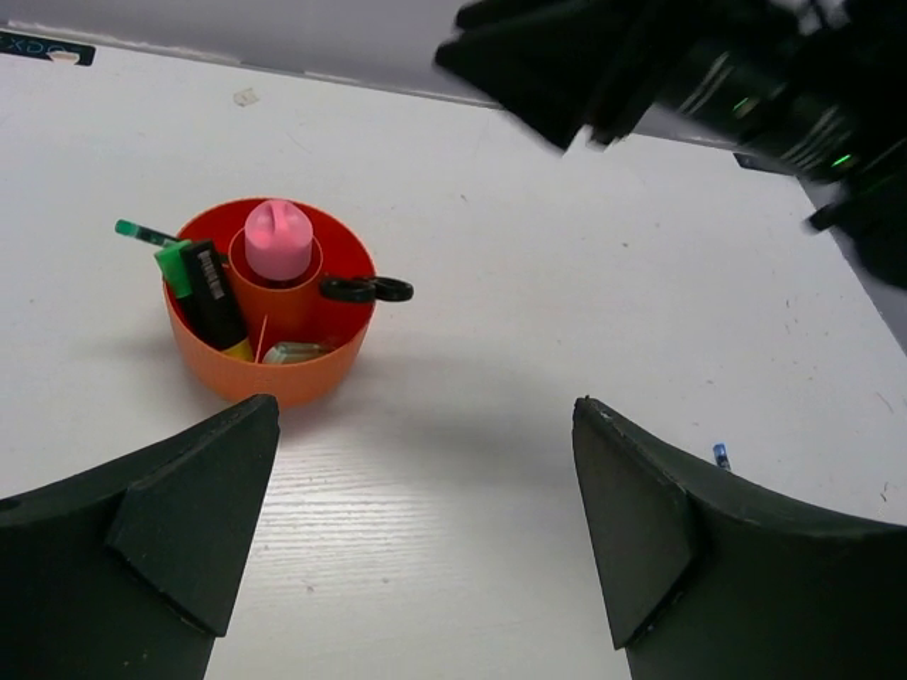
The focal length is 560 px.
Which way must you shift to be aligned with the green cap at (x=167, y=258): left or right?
left
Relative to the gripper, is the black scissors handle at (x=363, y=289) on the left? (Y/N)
Y
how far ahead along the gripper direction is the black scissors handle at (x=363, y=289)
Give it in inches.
7.0 inches
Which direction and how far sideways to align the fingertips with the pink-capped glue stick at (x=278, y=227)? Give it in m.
0.099 meters to the left
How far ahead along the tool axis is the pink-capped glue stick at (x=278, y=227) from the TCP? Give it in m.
0.195 meters
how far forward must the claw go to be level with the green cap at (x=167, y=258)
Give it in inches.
7.5 inches
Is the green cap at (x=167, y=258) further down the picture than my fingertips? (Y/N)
N
